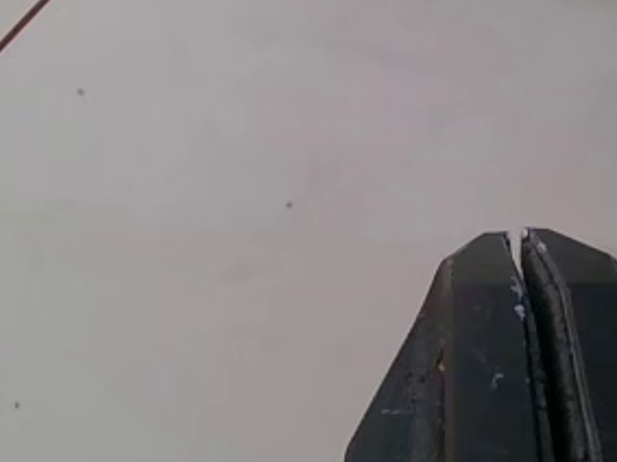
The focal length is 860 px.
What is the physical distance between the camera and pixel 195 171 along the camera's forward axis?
24.0 centimetres

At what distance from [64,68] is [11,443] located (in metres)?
0.118

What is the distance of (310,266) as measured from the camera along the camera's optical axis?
0.216m

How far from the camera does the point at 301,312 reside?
20.8 centimetres

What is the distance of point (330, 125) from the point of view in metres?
0.241

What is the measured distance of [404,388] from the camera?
0.231 ft

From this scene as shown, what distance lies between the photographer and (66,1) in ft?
0.947

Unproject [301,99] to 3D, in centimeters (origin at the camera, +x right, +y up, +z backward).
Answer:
(-0.1, 3.8, -24.9)

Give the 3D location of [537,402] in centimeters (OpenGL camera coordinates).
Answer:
(1.8, -1.3, -6.6)

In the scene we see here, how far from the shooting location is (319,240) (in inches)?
8.66

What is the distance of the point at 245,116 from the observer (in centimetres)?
24.9

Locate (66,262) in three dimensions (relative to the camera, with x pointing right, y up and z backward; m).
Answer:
(-0.061, -0.008, -0.230)

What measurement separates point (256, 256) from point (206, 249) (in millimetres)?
13

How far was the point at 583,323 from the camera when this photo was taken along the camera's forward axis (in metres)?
0.070

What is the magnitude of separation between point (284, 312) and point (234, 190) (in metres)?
0.041
